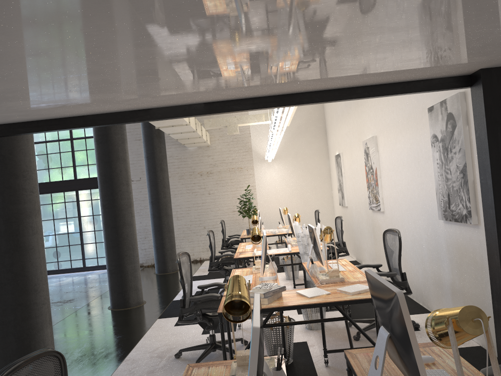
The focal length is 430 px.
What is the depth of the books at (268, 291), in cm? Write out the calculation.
Edges: (250, 291), (285, 288)
Physical size ≈ 29.5 cm
Apparent size = √((285 - 250)² + (291 - 288)²) = 35 px
Depth = focal length × physical size / apparent size = 430 × 29.5 / 35 = 362.4 cm
